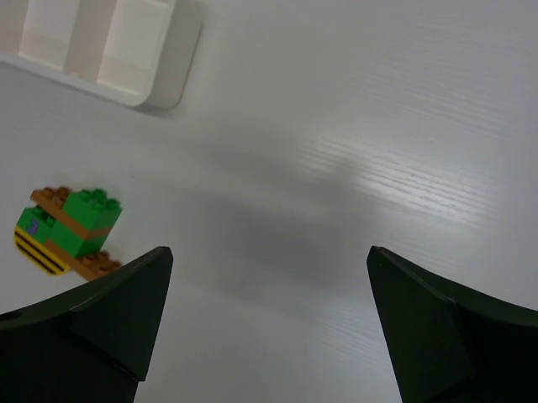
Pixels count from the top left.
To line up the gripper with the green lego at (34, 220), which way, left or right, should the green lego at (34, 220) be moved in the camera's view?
right
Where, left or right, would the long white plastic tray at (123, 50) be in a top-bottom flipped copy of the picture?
left
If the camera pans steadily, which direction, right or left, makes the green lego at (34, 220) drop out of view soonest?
right
